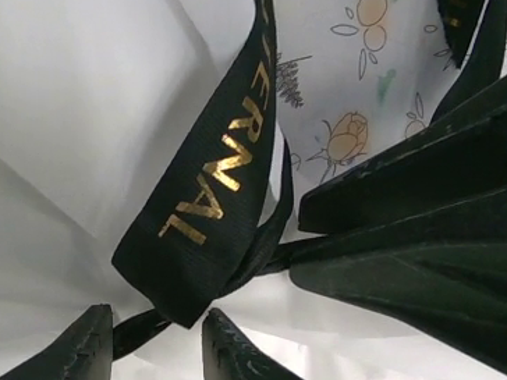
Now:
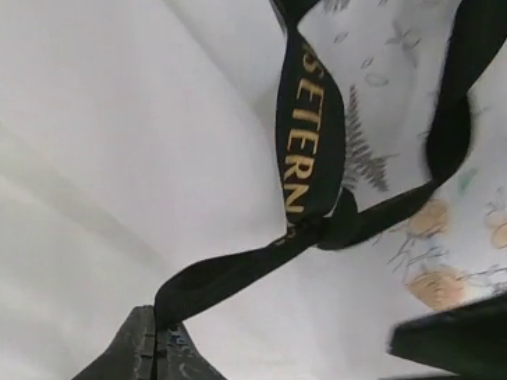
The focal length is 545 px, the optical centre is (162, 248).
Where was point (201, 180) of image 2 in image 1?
[56, 108]
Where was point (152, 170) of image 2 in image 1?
out of view
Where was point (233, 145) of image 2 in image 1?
[97, 50]
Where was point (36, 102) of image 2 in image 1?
out of view
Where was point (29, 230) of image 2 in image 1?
out of view
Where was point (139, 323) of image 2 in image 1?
on the gripper
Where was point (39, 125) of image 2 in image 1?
out of view
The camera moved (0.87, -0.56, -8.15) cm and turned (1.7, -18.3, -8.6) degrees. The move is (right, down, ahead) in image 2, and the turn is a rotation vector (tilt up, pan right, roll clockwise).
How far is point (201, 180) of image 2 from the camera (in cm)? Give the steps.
Same point in image 1: (56, 108)
Lens distortion: small
Corrected for the turn = (56, 108) rotated by (-1.7, 18.3, 8.6) degrees = (252, 125)
Parallax in y = 125 - 180 = -55 px
Pixels from centre = 125 - 248 = -123 px
Depth = (focal length * move down - pixels from centre * move ahead) / parallax = (545 * (-0.56) - (-123) * (-8.15)) / (-55) = (-305.2 - 1002.45) / (-55) = -1307.65 / (-55) = 23.8 cm
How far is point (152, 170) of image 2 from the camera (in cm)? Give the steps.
Same point in image 1: out of view, so can't triangulate
Estimated depth: about 23.6 cm
